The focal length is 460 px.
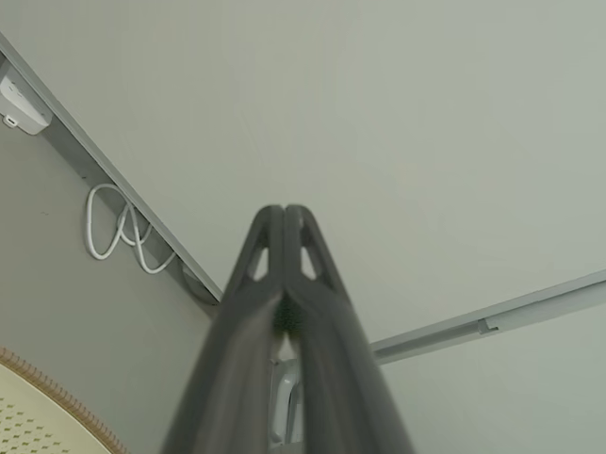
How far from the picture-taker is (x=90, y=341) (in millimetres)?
676

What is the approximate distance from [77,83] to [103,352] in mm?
402

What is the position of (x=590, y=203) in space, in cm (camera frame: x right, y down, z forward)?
(45.3, -3.7, 71.9)

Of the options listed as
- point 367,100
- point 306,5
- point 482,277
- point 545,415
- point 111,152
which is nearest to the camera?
point 306,5

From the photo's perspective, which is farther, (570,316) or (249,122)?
(570,316)

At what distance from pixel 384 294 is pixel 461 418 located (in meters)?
0.42

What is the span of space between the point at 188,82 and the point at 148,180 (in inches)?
7.48

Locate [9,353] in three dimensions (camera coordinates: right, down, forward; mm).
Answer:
(-257, 112, 404)

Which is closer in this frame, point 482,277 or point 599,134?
point 599,134

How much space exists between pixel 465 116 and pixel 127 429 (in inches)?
26.18

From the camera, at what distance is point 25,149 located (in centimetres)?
68.6

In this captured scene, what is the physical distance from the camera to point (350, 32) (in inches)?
23.17

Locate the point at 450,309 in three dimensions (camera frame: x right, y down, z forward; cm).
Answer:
(27.6, 15.2, 87.0)

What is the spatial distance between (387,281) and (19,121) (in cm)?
66.4

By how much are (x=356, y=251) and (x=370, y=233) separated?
0.04m

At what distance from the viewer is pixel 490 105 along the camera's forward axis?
63.6 cm

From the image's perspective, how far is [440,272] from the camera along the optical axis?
32.28 inches

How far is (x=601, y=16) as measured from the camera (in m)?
0.56

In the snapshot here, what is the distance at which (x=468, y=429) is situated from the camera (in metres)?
1.08

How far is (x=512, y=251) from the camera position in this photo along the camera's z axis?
78.2 cm

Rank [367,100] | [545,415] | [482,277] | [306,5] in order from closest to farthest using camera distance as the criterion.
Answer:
[306,5] → [367,100] → [482,277] → [545,415]

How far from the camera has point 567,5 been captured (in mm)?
552
